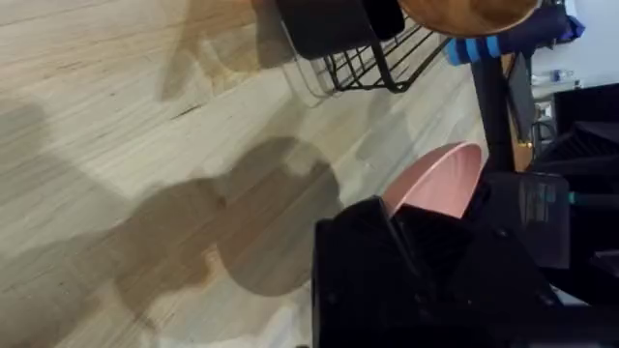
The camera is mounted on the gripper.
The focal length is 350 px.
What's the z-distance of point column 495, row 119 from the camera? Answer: 170.5 cm
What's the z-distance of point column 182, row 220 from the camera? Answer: 29.2 cm
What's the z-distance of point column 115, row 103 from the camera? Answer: 25.6 cm
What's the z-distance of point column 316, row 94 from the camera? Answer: 42.3 cm
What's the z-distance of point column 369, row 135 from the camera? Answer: 50.6 cm
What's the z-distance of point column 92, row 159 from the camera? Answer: 24.4 cm
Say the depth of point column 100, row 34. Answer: 25.0 cm
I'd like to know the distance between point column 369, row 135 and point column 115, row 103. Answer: 33.9 cm
